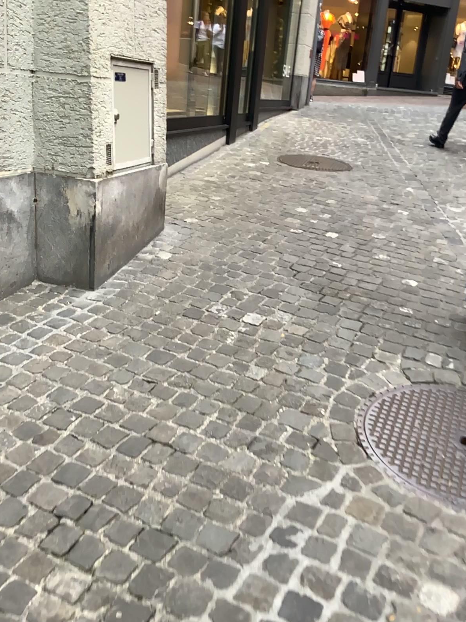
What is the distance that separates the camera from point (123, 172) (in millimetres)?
3093

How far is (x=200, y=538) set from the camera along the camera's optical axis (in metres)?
1.70

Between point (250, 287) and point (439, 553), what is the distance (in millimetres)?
1756

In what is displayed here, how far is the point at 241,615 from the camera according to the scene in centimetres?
148

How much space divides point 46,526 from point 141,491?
28 cm

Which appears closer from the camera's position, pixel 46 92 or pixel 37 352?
pixel 37 352

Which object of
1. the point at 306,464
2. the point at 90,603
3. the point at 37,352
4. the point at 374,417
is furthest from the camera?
the point at 37,352

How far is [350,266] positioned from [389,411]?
140cm

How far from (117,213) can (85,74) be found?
0.67 meters

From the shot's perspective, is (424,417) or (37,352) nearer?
(424,417)

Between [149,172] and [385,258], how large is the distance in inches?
58.3

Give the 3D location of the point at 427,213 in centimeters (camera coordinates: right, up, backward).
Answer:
(149, 74, -477)

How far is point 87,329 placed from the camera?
2718 mm

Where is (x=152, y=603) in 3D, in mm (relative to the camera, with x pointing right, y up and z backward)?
(-189, -690, -1499)

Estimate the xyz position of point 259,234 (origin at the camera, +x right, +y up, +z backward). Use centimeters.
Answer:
(17, 49, -395)

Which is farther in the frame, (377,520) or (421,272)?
(421,272)

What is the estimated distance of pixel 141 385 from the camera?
7.74 feet

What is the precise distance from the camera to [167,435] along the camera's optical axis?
2097mm

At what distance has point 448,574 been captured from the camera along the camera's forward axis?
5.33ft

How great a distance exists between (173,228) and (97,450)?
2.17 metres

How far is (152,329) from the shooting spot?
2.76 meters

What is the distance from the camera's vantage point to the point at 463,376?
2567mm

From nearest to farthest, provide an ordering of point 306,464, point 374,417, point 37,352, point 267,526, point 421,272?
1. point 267,526
2. point 306,464
3. point 374,417
4. point 37,352
5. point 421,272
